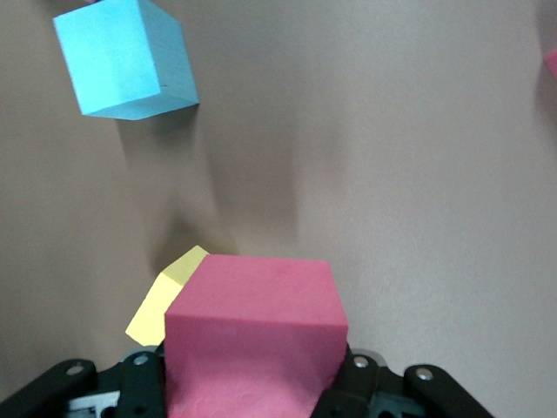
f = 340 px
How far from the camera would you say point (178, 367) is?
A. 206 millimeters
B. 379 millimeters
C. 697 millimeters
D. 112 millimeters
D. 112 millimeters
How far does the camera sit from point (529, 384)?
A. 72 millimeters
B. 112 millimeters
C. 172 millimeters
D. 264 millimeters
D. 264 millimeters
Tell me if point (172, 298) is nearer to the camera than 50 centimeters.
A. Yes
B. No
A. Yes
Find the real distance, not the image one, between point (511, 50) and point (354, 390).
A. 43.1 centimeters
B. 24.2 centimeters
B. 24.2 centimeters
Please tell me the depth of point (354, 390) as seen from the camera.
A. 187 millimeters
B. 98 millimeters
B. 98 millimeters
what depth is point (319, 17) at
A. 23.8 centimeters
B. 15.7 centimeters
A. 23.8 centimeters
